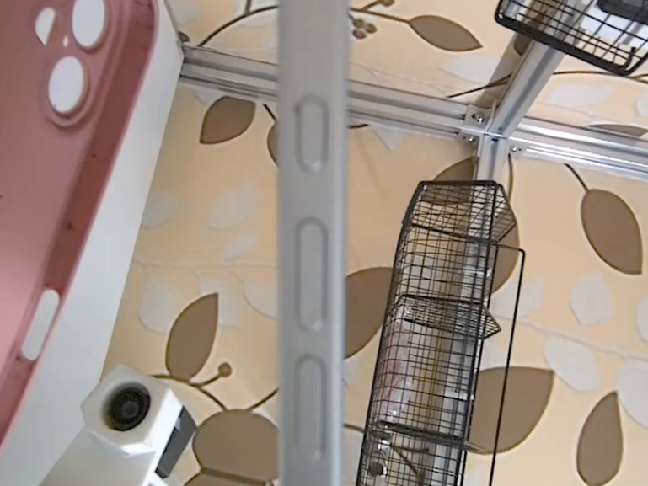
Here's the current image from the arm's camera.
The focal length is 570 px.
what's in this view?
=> A pink phone case on the left, a grey strip with three raised button shapes running down the middle, a white device with a round lens at lower left, and black wire baskets and a metal frame against a leaf-patterned beige background.
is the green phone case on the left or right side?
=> It's on the left, but the case is pink, not green.
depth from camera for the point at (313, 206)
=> Its depth is about 6.9 cm.
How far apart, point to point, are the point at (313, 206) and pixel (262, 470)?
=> Around 64.6 cm.
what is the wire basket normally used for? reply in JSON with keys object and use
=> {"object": "wire basket", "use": "holding and storing items"}
